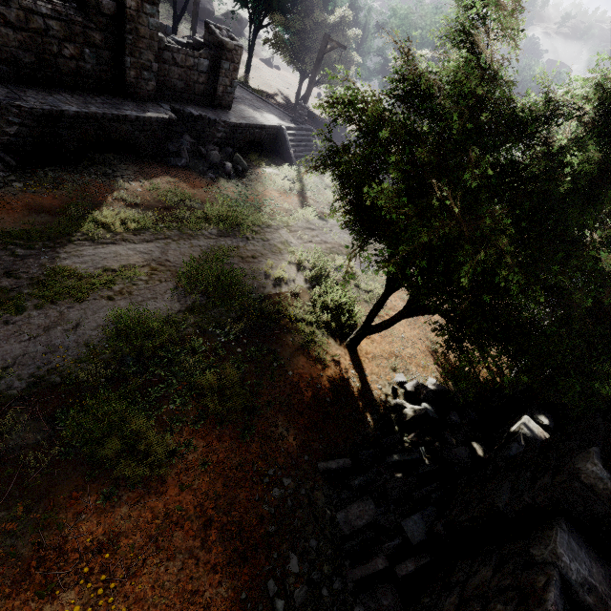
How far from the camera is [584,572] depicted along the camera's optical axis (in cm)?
320

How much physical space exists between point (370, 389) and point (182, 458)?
476 centimetres

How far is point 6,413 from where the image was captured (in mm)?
4605

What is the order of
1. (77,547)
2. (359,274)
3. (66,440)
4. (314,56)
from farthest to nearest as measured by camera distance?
(314,56), (359,274), (66,440), (77,547)

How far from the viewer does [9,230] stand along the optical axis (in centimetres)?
708

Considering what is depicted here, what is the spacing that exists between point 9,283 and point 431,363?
36.2 ft

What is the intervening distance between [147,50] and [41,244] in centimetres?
928

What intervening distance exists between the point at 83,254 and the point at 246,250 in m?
4.54

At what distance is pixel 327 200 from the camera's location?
1711 cm

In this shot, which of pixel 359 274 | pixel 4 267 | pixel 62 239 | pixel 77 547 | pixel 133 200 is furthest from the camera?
pixel 359 274

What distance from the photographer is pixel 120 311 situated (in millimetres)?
6113

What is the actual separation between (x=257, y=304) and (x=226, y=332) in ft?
5.08

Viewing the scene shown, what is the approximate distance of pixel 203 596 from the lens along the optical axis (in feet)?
13.3

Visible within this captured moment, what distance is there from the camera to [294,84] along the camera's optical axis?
129 feet

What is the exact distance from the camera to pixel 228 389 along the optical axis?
6.38m

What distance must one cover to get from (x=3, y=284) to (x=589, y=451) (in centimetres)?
979

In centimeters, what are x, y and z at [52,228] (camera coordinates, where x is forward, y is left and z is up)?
(743, 614, 187)

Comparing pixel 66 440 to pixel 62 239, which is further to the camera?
pixel 62 239

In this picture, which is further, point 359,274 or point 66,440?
point 359,274

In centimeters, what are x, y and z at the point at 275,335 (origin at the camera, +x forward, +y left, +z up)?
(807, 79, -79)

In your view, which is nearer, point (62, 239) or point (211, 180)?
point (62, 239)

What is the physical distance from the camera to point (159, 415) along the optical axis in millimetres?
5469

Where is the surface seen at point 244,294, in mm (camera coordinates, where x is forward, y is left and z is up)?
(8547, 1696, 307)
